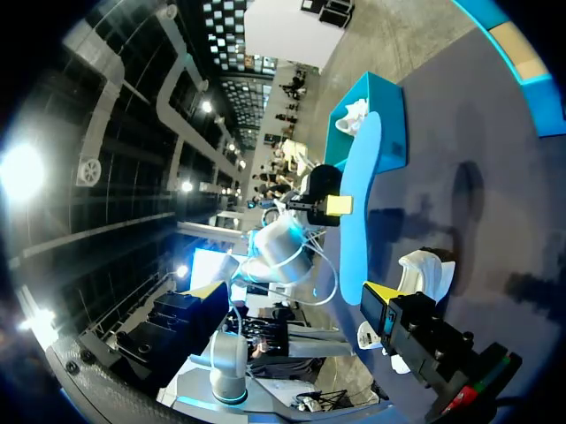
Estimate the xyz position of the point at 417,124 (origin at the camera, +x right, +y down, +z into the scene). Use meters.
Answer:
(0.347, -0.265, 0.396)

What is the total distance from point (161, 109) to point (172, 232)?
4.16 meters

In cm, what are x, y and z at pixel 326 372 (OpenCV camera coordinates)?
(46.1, 229.0, 200.8)

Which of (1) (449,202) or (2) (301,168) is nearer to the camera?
(1) (449,202)

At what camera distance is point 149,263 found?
173.58 inches

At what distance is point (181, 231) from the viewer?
5.89 m

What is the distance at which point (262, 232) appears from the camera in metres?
0.47

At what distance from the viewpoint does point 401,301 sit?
0.233 feet

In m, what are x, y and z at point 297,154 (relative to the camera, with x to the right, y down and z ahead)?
(0.033, -0.991, 2.814)

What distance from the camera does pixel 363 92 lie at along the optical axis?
0.53 m

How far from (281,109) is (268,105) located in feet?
1.82

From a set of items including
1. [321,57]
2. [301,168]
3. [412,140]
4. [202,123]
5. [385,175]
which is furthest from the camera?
[202,123]

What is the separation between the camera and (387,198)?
53.6 cm

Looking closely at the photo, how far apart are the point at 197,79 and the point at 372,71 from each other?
5.91 m

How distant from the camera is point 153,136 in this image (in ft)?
12.53

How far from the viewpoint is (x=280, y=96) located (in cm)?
613.9

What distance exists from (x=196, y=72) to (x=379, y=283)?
7435 mm

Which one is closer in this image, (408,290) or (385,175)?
(408,290)

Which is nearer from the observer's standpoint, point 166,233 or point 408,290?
point 408,290

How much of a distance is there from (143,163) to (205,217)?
3.34 metres

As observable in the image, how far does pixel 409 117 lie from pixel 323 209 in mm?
451

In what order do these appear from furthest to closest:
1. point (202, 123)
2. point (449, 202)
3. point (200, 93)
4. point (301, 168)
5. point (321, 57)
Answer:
1. point (202, 123)
2. point (200, 93)
3. point (321, 57)
4. point (301, 168)
5. point (449, 202)

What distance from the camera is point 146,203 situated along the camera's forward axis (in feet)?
13.79
